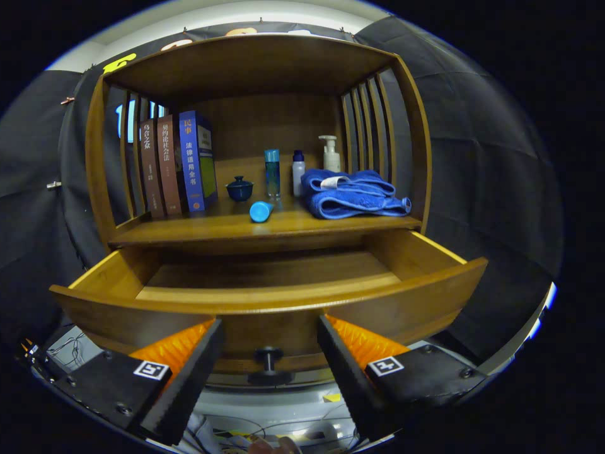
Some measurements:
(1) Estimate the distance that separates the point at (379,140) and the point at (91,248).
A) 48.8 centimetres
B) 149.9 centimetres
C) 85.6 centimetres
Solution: B
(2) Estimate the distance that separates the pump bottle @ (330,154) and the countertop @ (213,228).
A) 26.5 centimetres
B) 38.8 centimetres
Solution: B
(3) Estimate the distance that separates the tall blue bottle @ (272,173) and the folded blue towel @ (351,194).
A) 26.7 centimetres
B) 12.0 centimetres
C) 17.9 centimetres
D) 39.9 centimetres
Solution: A
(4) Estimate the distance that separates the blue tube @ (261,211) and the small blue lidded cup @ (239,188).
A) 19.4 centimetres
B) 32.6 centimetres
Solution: A
